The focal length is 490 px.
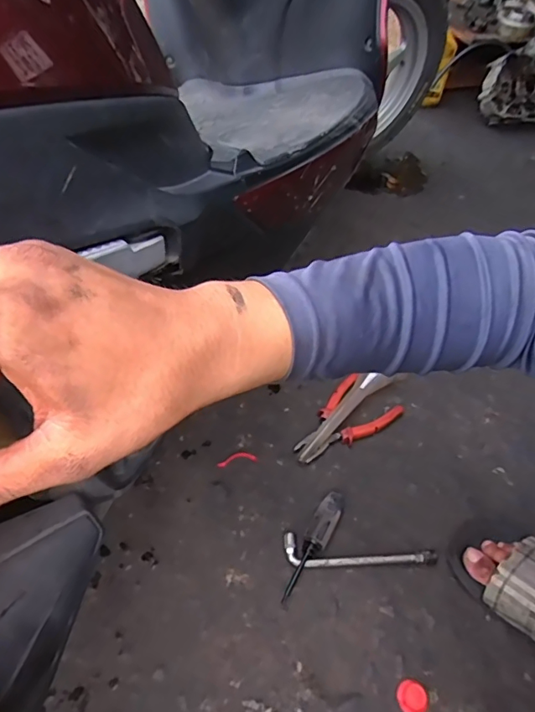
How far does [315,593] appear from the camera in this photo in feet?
2.009

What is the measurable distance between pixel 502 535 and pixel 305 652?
30.0 centimetres

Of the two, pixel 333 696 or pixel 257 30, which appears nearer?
pixel 333 696

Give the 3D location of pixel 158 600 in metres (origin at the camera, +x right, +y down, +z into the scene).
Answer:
(-0.131, 0.296, 0.598)

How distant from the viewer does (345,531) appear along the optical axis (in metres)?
0.660

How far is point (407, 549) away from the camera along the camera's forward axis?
0.654 meters

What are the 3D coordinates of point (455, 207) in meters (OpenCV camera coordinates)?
(0.470, -0.372, 1.235)

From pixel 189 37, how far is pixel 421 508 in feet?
2.792

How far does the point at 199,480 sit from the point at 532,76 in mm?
1569

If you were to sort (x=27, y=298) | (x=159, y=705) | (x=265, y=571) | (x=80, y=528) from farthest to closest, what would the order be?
(x=265, y=571), (x=159, y=705), (x=80, y=528), (x=27, y=298)

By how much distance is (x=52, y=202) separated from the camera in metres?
0.257

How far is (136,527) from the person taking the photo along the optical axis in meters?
0.646

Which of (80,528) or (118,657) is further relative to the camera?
(118,657)

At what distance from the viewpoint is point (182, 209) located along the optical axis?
1.111 ft

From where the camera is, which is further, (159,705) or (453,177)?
(453,177)

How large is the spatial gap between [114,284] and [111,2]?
270 millimetres

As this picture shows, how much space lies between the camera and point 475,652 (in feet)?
1.899

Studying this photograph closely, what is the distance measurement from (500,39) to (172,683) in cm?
181.5

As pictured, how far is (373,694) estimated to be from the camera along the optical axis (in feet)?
1.783

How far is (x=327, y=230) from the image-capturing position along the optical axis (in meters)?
1.109

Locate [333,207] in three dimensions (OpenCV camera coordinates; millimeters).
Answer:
(152, -343, 1138)

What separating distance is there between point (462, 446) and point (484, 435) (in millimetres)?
51

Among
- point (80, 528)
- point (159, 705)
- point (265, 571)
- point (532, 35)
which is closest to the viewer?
point (80, 528)
